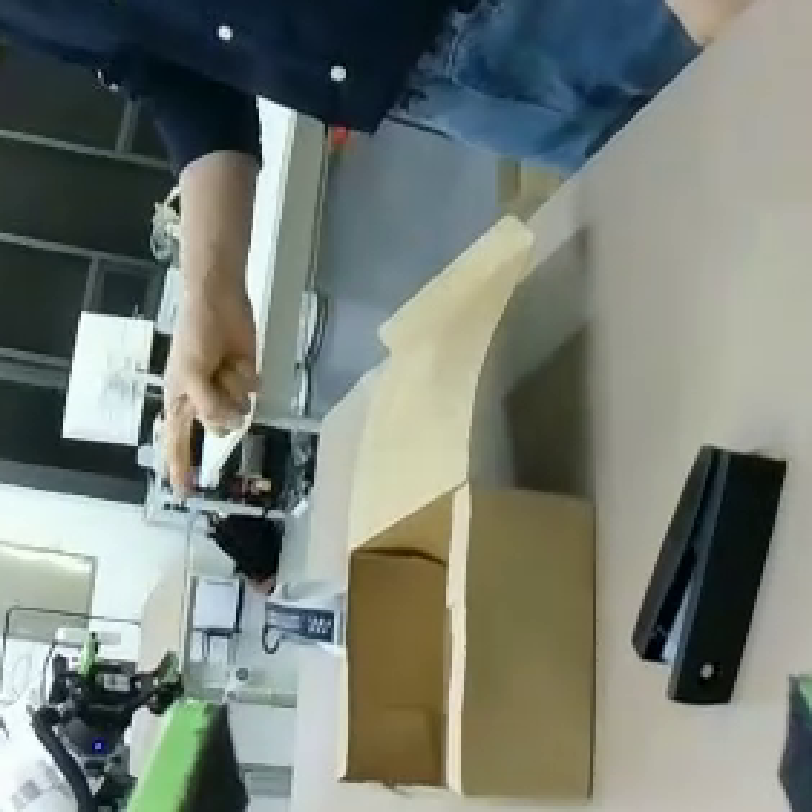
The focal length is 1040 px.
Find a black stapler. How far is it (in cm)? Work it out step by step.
Position in the image: (706, 571)
Edges: (673, 701), (735, 452)
Span in the image = sqrt((735 - 673)**2 + (701 - 452)**2) = 257 px
Physical span ~ 12.0 cm
Depth = focal length * physical span / span in the image = 1040 * 12.0 / 257 = 48.6 cm
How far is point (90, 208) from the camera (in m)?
6.502
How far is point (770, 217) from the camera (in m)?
0.507
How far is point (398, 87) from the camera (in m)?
0.815
